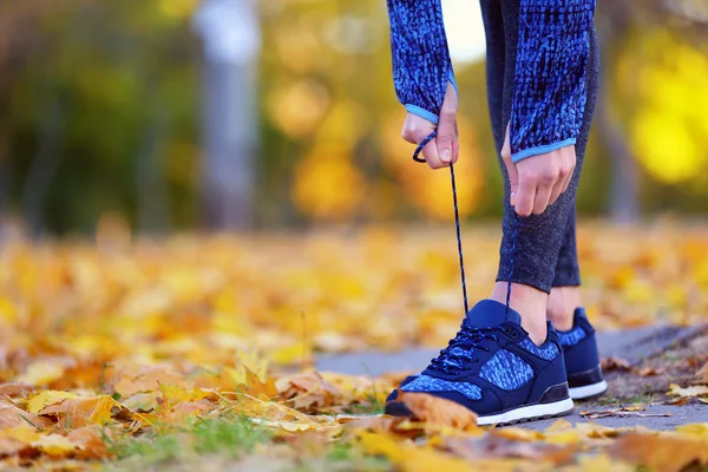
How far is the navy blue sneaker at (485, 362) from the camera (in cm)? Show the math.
Edge pixels: (399, 386), (568, 386)
Actual size across the view ≈ 19.5 cm
Size in pixels = 568 − 399 = 169 px
Focal length ≈ 2450 px
Depth = focal length × actual size ÷ size in pixels = 2450 × 19.5 ÷ 169 = 282.7 cm
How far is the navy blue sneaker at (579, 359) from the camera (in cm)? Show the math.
Edge pixels: (575, 309), (595, 396)
Actual size across the view ≈ 11.0 cm
Size in pixels = √((595 − 575)² + (396 − 309)²) = 89 px
Depth = focal length × actual size ÷ size in pixels = 2450 × 11.0 ÷ 89 = 302.8 cm
